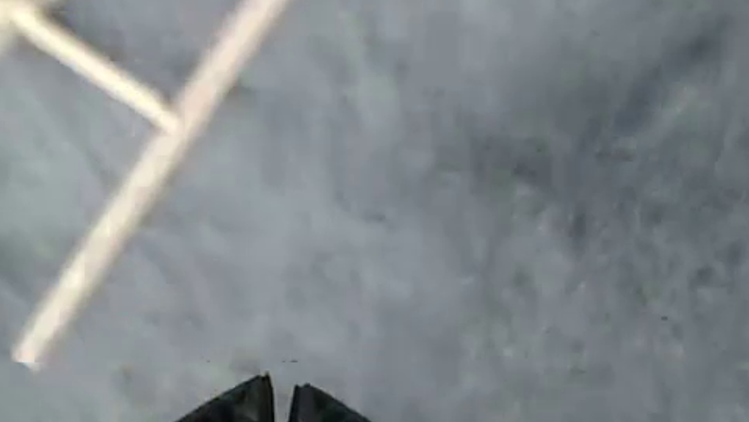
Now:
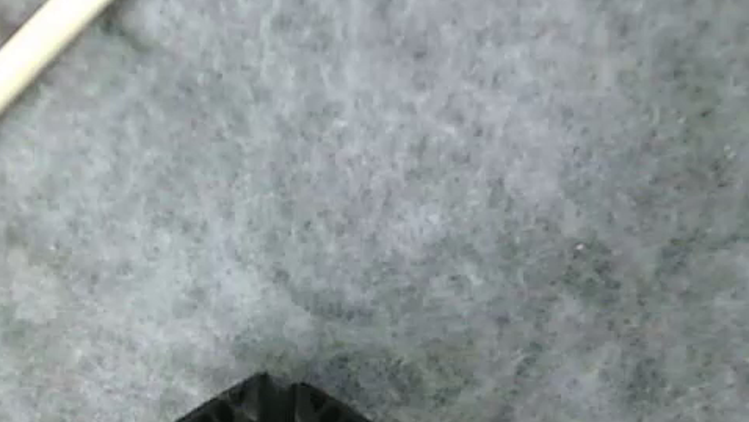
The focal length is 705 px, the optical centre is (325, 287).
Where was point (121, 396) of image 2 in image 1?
[266, 295]
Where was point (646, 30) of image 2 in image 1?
[539, 13]
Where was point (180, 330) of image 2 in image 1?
[292, 251]
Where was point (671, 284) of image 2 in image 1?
[586, 167]
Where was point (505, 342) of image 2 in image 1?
[487, 223]
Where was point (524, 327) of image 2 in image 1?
[497, 211]
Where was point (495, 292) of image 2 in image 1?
[475, 193]
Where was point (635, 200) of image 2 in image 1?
[553, 119]
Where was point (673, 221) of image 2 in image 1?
[580, 128]
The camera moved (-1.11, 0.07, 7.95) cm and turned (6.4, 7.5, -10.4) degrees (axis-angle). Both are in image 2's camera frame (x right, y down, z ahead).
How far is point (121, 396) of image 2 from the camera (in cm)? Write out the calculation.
In image 1: (266, 295)
Lens distortion: small
Without the rotation = (266, 295) rotated by (-6.4, -7.5, 10.4) degrees = (163, 355)
Disparity in x = 163 - 121 = 42 px
Pixels from centre = 163 - 325 = -162 px
Depth = (focal length * move right - pixels from centre * move ahead) / disparity = (705 * (-1.11) - (-162) * 7.95) / 42 = (-782.55 - (-1287.9)) / 42 = 505.35 / 42 = 12.0 cm
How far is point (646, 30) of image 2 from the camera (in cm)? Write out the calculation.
In image 1: (539, 13)
Lens distortion: small
Without the rotation = (539, 13) rotated by (-6.4, -7.5, 10.4) degrees = (472, 139)
Disparity in x = 472 - 646 = -174 px
Pixels from centre = 472 - 325 = 147 px
Depth = (focal length * move right - pixels from centre * move ahead) / disparity = (705 * (-1.11) - 147 * 7.95) / (-174) = (-782.55 - 1168.65) / (-174) = -1951.2 / (-174) = 11.2 cm
